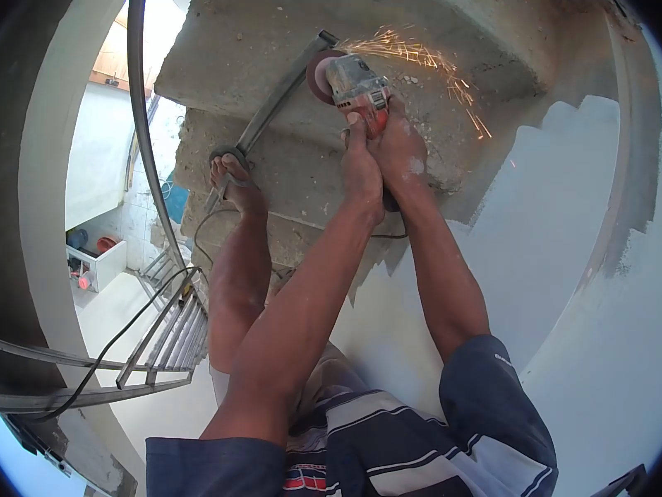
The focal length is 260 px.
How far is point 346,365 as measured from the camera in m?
0.612

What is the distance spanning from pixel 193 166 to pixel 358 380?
74.9cm

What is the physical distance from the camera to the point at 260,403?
20.4cm

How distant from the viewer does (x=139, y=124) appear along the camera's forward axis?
14.71 inches

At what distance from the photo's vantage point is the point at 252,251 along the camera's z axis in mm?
457

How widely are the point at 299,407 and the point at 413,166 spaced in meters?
0.468

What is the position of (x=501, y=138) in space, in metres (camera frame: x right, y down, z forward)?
(0.357, -0.231, 0.408)

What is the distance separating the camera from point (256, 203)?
1.978ft

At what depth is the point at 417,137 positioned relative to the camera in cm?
29.2

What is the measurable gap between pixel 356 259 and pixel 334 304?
58 mm

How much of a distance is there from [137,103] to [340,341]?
1.006 m

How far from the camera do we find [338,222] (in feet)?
0.943

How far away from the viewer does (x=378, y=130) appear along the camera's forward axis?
0.303 metres

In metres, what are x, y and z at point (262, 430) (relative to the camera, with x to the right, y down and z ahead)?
(-0.060, 0.161, 0.177)

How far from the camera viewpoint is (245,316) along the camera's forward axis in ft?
0.994

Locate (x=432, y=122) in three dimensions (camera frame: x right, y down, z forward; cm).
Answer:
(22.1, -27.2, 47.2)
